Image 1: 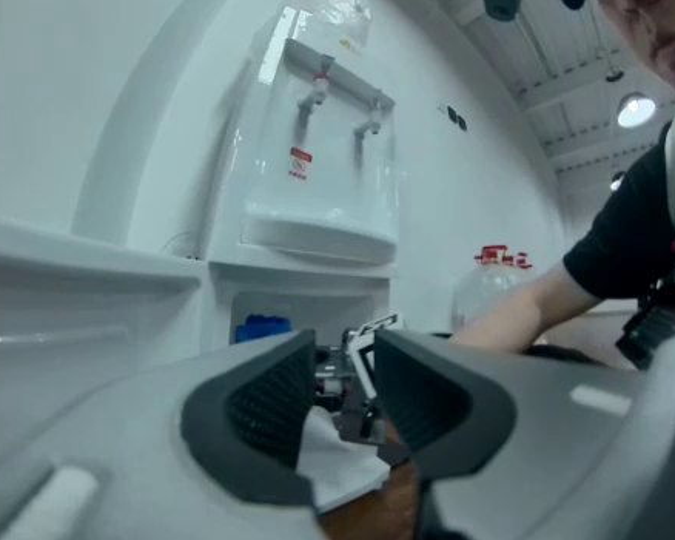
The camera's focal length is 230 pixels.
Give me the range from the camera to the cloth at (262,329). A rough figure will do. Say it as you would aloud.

Twelve inches

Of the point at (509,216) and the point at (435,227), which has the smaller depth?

The point at (435,227)

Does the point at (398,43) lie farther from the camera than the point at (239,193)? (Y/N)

Y

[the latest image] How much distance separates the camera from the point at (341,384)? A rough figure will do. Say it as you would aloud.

Ten inches

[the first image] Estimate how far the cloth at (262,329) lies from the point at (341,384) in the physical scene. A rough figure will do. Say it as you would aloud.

Five inches

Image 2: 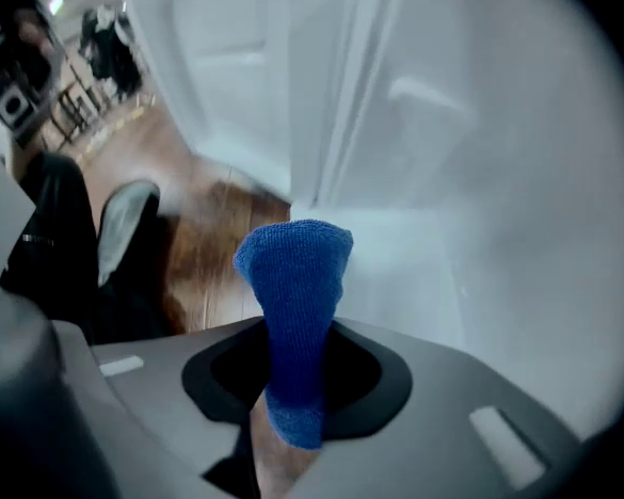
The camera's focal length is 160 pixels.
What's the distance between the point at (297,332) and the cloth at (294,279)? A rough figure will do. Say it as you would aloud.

One inch

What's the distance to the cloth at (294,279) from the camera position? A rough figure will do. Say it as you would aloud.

Three inches

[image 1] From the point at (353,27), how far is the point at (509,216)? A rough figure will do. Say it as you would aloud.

Sixty-three inches

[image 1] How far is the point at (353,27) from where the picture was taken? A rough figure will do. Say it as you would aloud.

Fourteen inches

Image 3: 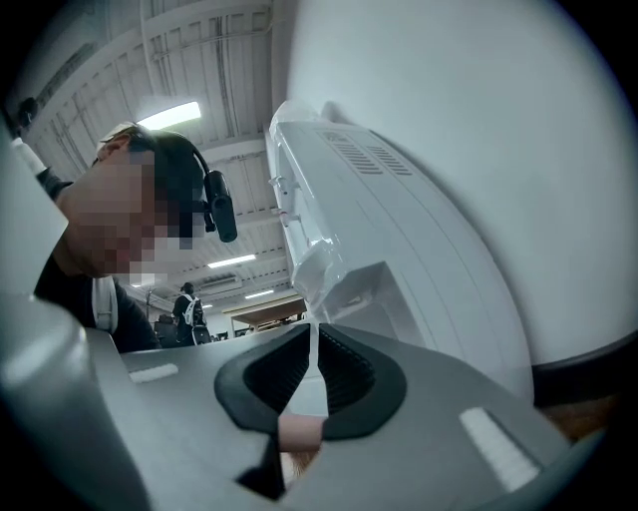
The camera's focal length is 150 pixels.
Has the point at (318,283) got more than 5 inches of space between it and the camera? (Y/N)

Y

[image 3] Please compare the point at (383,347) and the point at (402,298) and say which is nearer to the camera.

The point at (383,347)

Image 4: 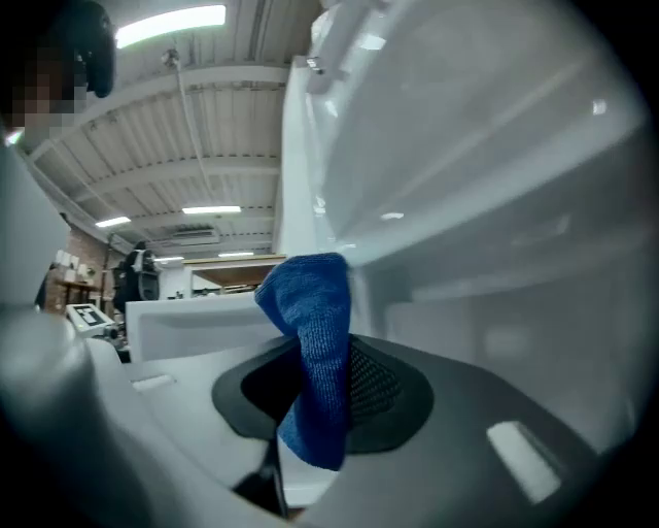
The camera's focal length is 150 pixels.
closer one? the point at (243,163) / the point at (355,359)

The point at (355,359)

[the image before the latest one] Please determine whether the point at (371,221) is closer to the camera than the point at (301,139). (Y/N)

Y

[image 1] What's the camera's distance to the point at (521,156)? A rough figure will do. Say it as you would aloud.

Sixty-eight inches

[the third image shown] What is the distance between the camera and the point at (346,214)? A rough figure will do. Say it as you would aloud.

Six inches

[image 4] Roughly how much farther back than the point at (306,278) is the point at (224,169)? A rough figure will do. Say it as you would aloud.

Seventy-nine inches

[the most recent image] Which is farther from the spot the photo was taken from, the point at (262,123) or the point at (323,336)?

The point at (262,123)

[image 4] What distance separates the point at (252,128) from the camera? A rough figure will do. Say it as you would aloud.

Seventy inches

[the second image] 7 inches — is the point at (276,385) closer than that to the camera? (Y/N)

Y

